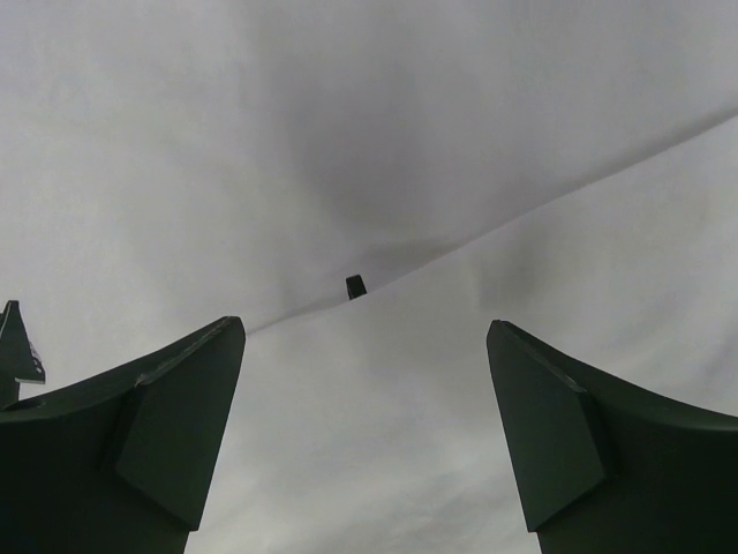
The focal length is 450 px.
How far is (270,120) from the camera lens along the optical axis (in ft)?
0.545

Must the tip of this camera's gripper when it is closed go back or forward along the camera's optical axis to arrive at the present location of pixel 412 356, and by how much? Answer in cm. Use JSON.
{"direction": "forward", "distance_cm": 3.2}

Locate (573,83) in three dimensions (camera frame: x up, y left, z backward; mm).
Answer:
(59, -62, -137)

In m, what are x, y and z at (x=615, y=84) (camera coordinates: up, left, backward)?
(0.058, -0.074, -0.134)

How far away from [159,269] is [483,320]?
141 millimetres

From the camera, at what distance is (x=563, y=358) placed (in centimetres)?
10.7

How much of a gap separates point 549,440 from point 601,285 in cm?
7.5

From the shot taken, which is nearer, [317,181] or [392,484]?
[317,181]

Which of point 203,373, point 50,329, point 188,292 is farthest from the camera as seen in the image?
point 50,329

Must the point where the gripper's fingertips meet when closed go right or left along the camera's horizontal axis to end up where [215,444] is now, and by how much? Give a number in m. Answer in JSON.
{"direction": "left", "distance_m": 0.041}

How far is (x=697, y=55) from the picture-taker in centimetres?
12.7

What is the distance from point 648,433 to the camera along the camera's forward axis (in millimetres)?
64

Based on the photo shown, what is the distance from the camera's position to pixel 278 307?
0.624 feet

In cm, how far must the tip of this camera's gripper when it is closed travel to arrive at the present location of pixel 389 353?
3.8

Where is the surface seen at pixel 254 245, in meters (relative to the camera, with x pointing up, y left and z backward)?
(0.013, 0.047, -0.184)

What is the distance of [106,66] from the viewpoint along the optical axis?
17.6 centimetres

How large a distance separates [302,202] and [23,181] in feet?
0.454

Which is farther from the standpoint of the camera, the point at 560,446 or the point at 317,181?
the point at 317,181

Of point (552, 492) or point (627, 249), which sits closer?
point (552, 492)

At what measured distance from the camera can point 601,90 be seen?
0.136 meters

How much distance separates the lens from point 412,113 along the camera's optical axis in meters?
0.152

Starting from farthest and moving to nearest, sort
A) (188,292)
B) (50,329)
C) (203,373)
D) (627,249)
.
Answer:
(50,329), (188,292), (627,249), (203,373)

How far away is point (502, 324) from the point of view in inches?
5.40

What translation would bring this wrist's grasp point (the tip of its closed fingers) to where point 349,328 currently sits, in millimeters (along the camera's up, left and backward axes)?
(-3, 6, -35)

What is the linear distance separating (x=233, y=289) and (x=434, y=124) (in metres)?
0.107

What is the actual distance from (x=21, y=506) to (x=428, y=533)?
0.187 m

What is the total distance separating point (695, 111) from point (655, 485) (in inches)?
4.64
